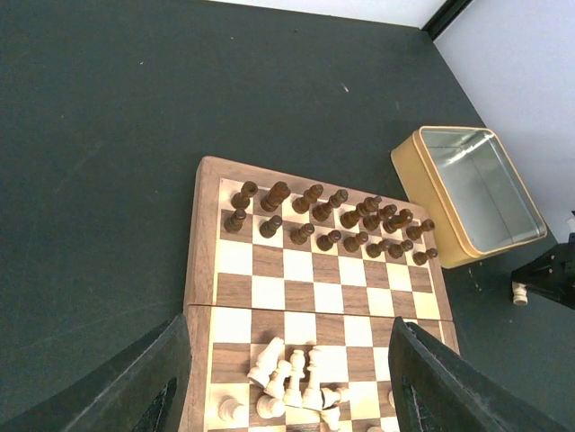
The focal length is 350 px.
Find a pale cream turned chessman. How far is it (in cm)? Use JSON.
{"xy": [266, 364], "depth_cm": 27.0}
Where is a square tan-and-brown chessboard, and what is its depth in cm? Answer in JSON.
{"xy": [256, 288], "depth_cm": 30.7}
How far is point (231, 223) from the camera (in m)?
0.312
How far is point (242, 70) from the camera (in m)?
0.443
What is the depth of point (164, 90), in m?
0.380
